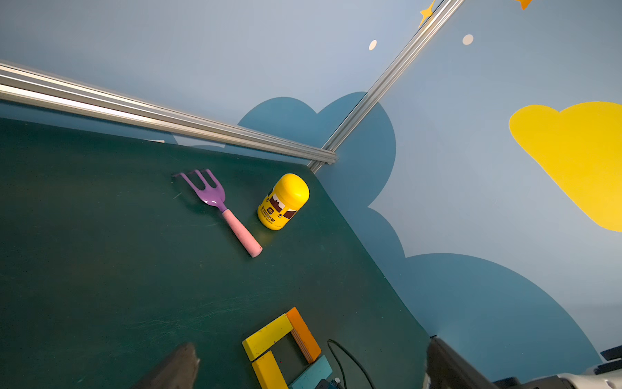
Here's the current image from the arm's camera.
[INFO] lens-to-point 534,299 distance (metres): 0.57
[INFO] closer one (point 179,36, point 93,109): point 93,109
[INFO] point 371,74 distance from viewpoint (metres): 0.70
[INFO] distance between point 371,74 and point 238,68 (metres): 0.41
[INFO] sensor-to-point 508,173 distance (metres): 0.60
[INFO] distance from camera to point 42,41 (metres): 0.30
